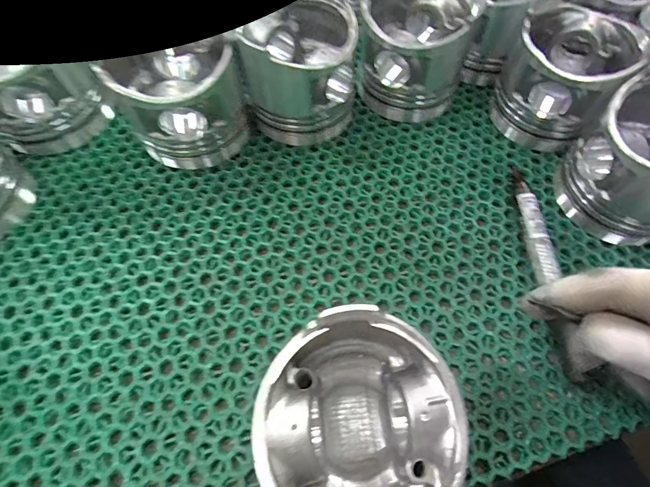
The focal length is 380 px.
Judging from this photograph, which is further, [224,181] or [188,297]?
[224,181]

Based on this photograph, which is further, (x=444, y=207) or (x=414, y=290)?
(x=444, y=207)

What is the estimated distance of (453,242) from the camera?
0.926 ft

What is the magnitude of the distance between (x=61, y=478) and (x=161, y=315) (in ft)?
0.316

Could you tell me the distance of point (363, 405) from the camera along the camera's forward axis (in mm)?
224

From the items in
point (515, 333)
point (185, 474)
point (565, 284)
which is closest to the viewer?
point (565, 284)

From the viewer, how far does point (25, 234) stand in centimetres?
29.4

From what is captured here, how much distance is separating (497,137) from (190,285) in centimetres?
27.7

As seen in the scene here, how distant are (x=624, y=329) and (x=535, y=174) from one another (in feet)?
0.513

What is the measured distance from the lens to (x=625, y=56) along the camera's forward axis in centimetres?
27.5

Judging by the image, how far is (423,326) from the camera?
0.843 ft

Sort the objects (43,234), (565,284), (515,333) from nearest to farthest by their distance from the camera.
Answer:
(565,284) < (515,333) < (43,234)

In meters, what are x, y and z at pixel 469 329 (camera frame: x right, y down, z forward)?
(0.098, 0.058, 0.256)

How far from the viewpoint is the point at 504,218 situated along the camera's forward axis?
0.938 feet

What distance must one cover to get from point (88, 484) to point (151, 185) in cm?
19.8

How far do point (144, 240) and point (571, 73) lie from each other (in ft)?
1.079

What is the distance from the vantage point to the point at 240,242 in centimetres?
28.6

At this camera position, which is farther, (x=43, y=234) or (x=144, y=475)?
(x=43, y=234)

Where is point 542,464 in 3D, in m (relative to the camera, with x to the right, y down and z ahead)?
(0.125, 0.126, 0.218)

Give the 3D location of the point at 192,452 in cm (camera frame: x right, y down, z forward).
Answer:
(-7.5, 11.9, 22.9)

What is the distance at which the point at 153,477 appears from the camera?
0.737 feet

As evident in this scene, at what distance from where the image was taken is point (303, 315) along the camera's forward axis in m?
0.262
